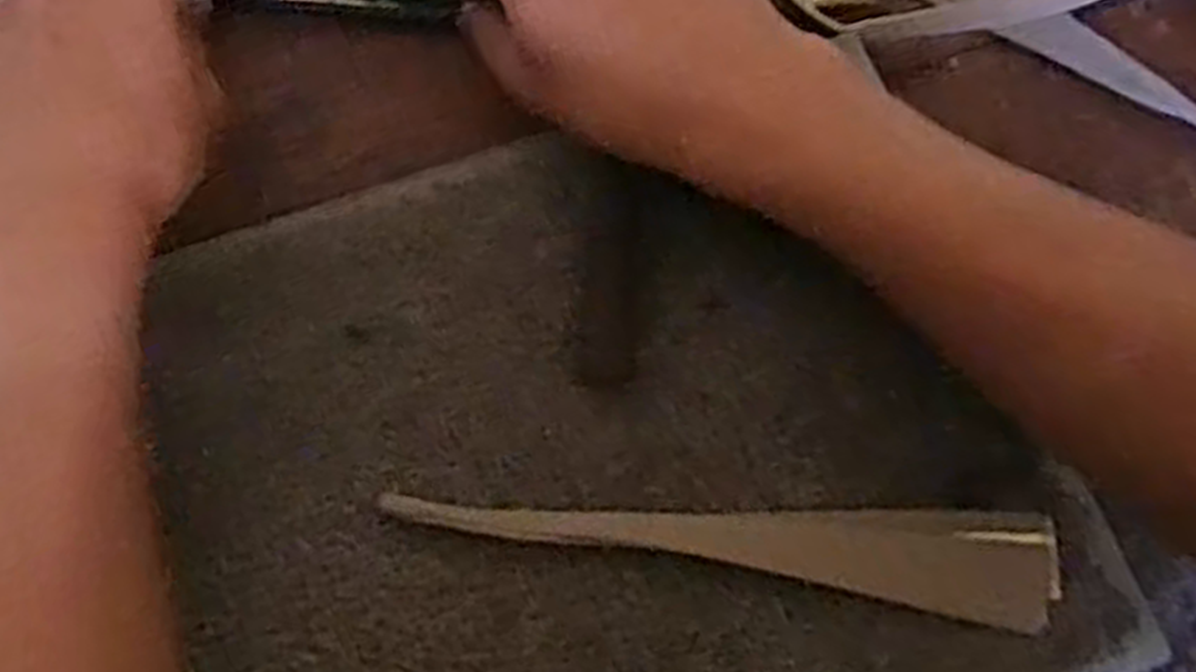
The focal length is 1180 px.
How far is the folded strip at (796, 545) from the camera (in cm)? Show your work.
Opposite edges: (379, 494), (1050, 605)
Physical size: about 20.3 cm
Size in the image = sqrt((1050 - 379)^2 + (605 - 494)^2) = 680 px
Depth = focal length * physical size / size in the image = 1180 * 20.3 / 680 = 35.2 cm
